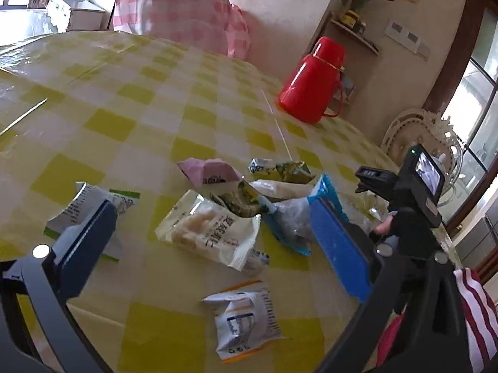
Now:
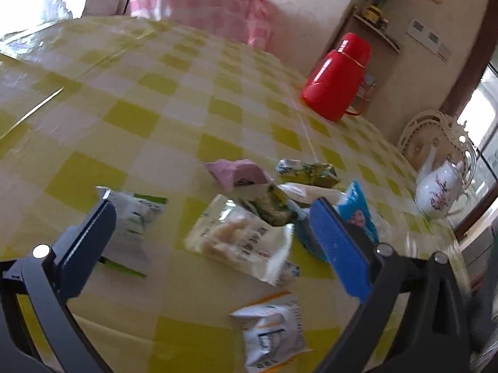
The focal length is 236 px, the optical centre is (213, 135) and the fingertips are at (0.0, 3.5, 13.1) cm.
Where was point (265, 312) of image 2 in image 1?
[233, 297]
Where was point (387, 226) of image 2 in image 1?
[364, 218]
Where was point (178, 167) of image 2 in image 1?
[152, 167]
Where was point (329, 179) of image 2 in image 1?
[301, 176]
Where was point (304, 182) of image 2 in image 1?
[276, 179]
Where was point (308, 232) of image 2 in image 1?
[281, 225]
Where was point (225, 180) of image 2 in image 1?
[194, 177]
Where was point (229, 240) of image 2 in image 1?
[198, 230]
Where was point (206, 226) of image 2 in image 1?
[177, 217]
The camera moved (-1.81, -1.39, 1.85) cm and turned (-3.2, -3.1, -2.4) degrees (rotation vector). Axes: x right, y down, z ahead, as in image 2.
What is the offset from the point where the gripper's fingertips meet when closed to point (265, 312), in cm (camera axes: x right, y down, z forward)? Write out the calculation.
In image 1: (233, 297)
Lens distortion: too large to triangulate
Estimated depth: about 12.7 cm
Right of the camera: about 3.6 cm
Down from the camera: about 12.3 cm
Offset = (right, down, depth) - fingertips = (3.6, 12.3, 12.7) - (0.0, 3.5, 13.1) = (3.6, 8.8, -0.4) cm
If I closed now, would that point be between the fingertips? no
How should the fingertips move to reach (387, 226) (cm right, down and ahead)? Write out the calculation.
In image 1: (364, 218)
Lens distortion: too large to triangulate
Estimated depth: about 21.1 cm
Right of the camera: about 21.0 cm
Down from the camera: about 11.0 cm
Offset = (right, down, depth) - fingertips = (21.0, 11.0, 21.1) - (0.0, 3.5, 13.1) = (21.0, 7.5, 8.0) cm
If I closed now, would that point be between the fingertips? no
